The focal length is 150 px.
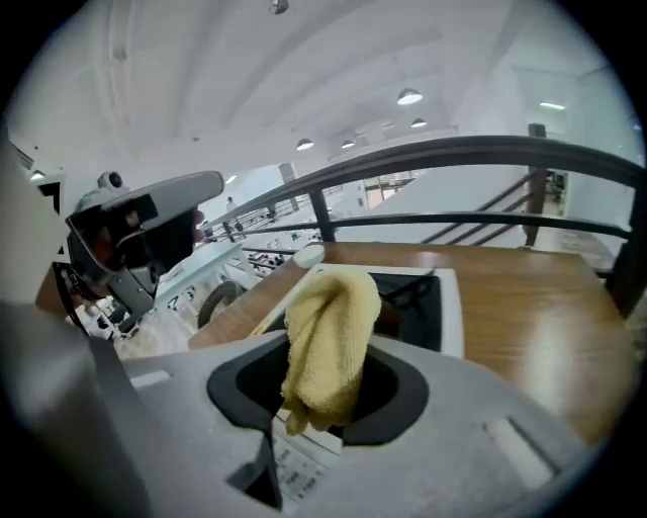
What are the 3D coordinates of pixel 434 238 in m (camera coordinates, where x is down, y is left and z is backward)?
(-0.218, -1.389, -1.635)

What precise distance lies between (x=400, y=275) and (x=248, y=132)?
5.42m

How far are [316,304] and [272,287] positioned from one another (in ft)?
1.31

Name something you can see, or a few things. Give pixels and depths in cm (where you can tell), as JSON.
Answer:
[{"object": "dark railing", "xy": [455, 151]}, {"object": "cloth", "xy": [329, 334], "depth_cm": 7.9}, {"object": "stove", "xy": [451, 303], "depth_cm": 15.3}]

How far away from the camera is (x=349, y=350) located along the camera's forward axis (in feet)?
0.24

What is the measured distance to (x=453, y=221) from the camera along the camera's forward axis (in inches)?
15.47

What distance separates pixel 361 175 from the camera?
0.48m

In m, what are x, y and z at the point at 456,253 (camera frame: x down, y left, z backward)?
(-0.006, -0.351, -0.322)

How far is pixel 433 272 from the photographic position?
20.1 cm

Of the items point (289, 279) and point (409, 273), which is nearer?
point (409, 273)

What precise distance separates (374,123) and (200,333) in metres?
6.70

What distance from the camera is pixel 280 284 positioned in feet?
1.49

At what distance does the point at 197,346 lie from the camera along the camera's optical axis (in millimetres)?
300

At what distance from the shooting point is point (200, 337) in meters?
0.33

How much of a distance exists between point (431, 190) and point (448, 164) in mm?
1557

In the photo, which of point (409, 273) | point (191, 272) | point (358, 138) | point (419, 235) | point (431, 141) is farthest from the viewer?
point (358, 138)

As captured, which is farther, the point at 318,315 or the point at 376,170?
the point at 376,170

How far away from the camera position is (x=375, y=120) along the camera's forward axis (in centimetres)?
419.5
